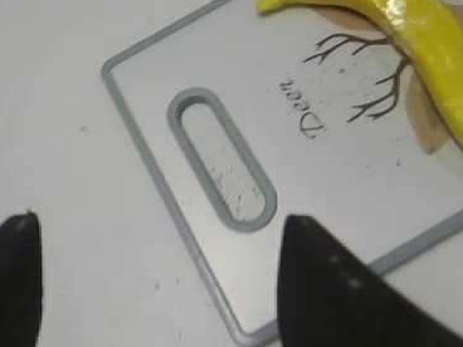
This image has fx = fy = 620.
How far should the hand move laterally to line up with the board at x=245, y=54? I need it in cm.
7 cm right
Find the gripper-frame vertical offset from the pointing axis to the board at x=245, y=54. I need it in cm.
6 cm down
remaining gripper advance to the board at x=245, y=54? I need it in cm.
~34 cm
